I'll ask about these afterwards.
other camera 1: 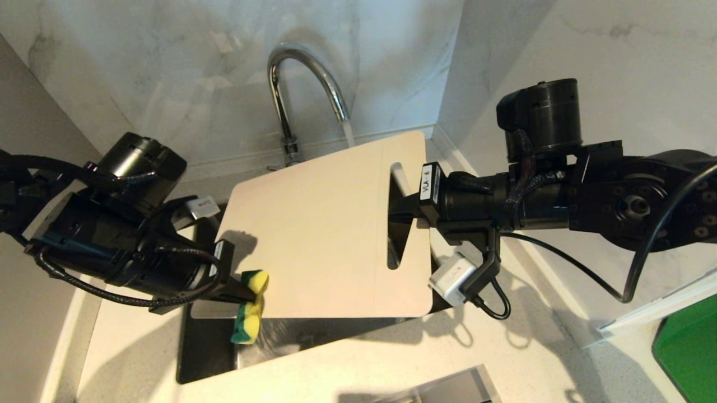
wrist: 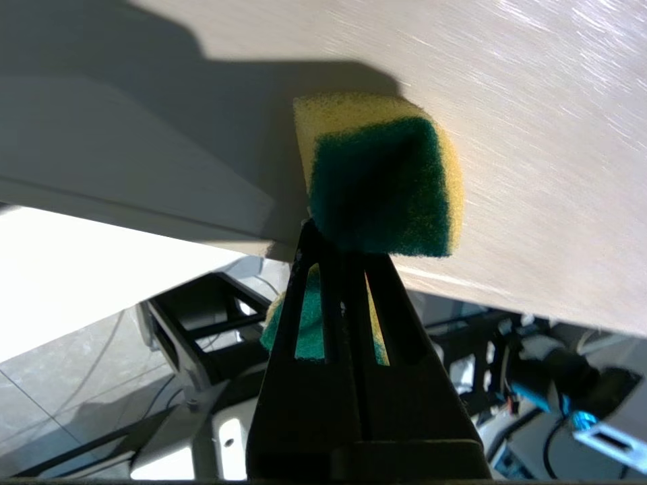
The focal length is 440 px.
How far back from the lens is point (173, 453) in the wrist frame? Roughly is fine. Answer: 371mm
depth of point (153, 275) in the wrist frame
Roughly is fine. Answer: 286mm
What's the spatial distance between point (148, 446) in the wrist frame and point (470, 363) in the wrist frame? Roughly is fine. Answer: 412mm
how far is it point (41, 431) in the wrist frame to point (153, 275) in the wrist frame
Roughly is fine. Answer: 1662mm
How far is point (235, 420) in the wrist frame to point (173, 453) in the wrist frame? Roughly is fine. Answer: 60mm
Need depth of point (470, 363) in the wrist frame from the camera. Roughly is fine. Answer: 590mm
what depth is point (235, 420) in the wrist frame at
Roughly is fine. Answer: 402mm
